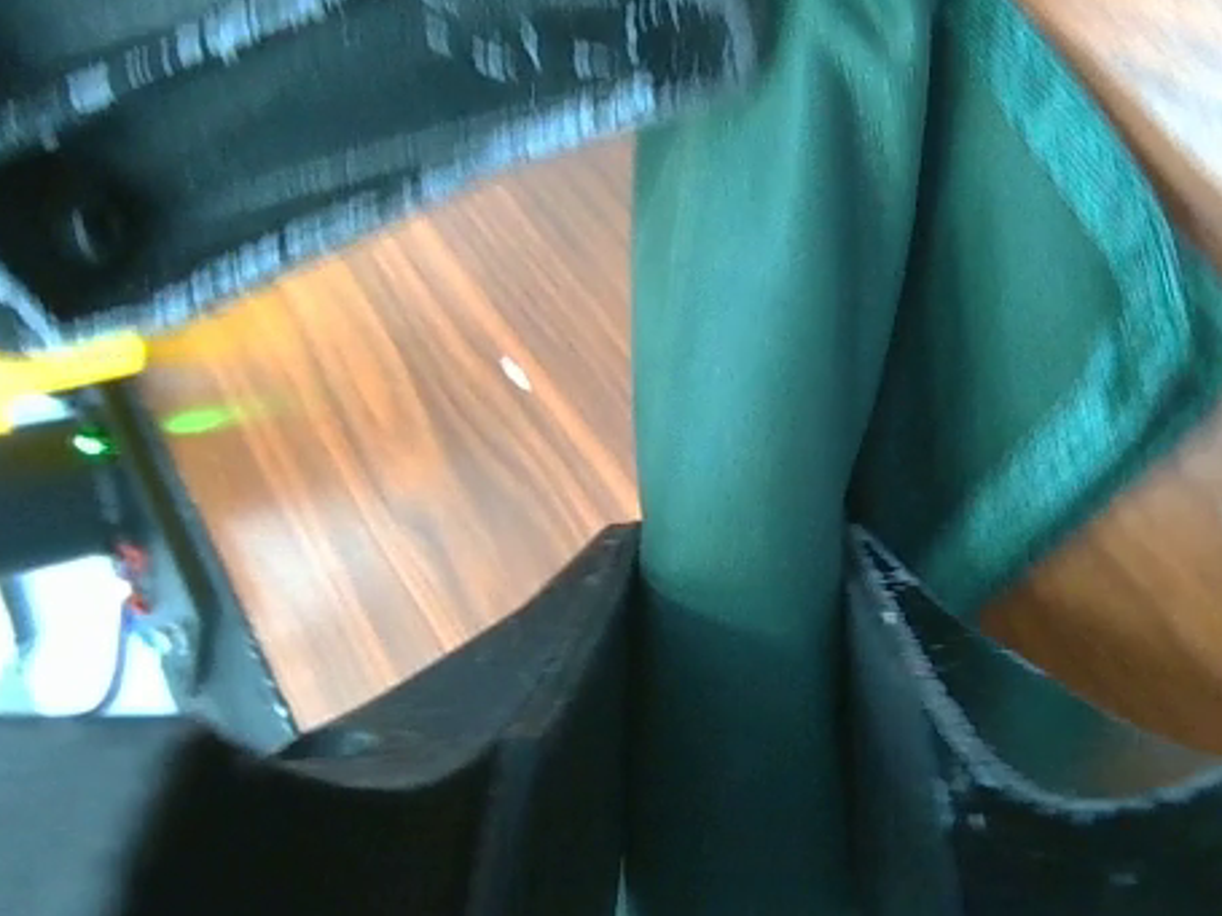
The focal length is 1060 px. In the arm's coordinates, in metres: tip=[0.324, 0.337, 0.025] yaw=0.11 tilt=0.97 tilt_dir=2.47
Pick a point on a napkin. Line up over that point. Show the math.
Napkin: at (764, 291)
Where the gripper would land: (802, 520)
Error right in the picture ≈ 0.019 m (as if seen from straight overhead; perspective puts the point's pixel left of the landing spot)
Error up in the picture ≈ 0.039 m
Picture right, in the arm's axes = (cos(yaw), sin(yaw)) = (cos(0.11), sin(0.11)) = (0.994, 0.110)
Picture up, in the arm's axes = (-sin(yaw), cos(yaw)) = (-0.110, 0.994)
Move = error right × picture right + error up × picture up = 0.019 × (0.994, 0.110) + 0.039 × (-0.110, 0.994) = (0.015, 0.041) m
Target = tip + move = (0.324, 0.337) + (0.015, 0.041) = (0.339, 0.378) m
Distance to move = √(0.015² + 0.041²) = 0.044 m
Lined up already (within 0.02 m)? 0.044 ≥ 0.02, so no
